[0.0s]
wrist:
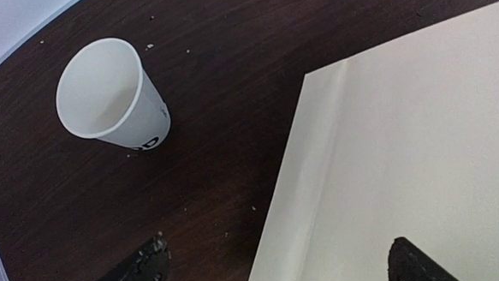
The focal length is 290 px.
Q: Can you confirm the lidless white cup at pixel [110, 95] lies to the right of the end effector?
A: No
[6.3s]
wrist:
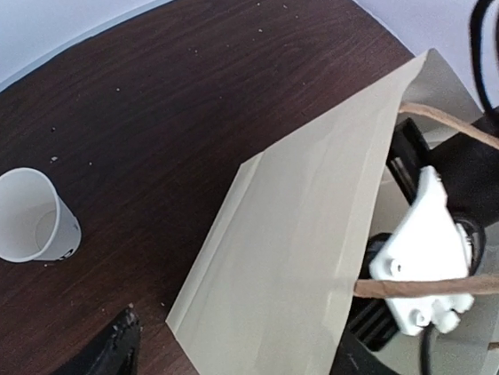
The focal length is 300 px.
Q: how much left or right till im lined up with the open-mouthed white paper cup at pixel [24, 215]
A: It comes to 0.226 meters to the left.
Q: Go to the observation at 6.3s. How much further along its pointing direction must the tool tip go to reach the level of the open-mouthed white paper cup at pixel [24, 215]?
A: Something like 0.173 meters.
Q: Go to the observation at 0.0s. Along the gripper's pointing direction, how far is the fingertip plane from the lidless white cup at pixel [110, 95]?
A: 0.184 meters in the pointing direction.
